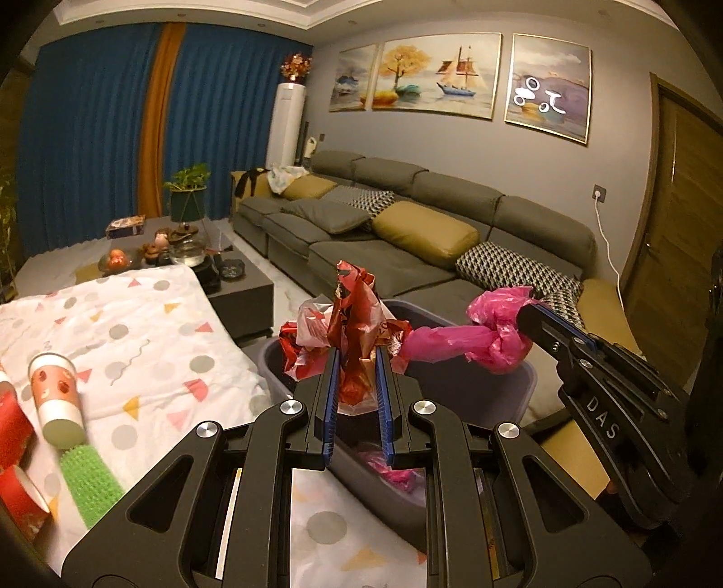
How far away does the grey trash bin at (510, 397) sit from the point where this was shot? -> Around 0.274m.
Does the crumpled red plastic bag at (356, 316) appear deeper in the image than the dark coffee table at (236, 286)? True or false? -> False.
the pink bag at (447, 343) or pixel (357, 185) nearer to camera -> The pink bag at (447, 343).
Which sits further from the lens, pixel (452, 269) or the white patterned cloth at (126, 334)? -> Pixel (452, 269).
Camera-wise, pixel (375, 352) or pixel (301, 152), which is closer? -> Pixel (375, 352).
How far do you reckon the crumpled red plastic bag at (356, 316) is from pixel (481, 192)? -> Around 1.746m.
